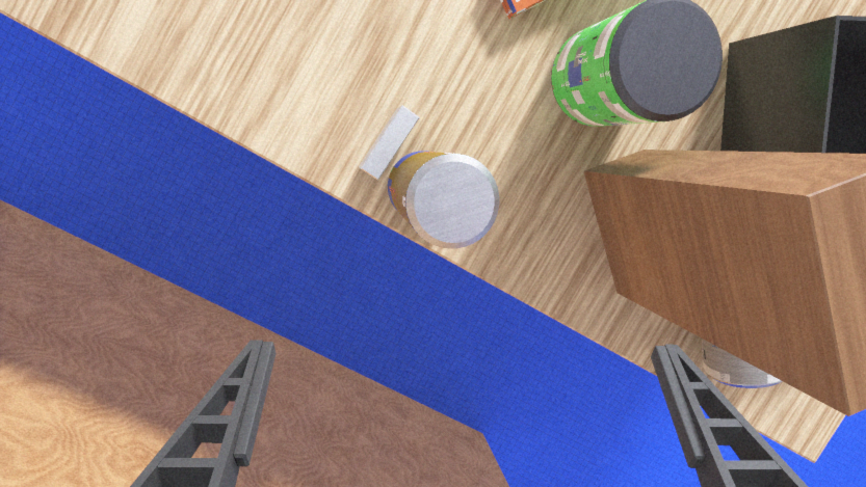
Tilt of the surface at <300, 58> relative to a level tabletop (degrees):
0 degrees
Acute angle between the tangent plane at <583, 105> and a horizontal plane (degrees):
90 degrees
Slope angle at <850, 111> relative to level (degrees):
0 degrees
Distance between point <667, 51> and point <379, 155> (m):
0.19 metres
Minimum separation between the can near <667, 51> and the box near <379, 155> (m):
0.11 metres
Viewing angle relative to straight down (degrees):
13 degrees
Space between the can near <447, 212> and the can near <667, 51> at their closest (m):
0.10 metres
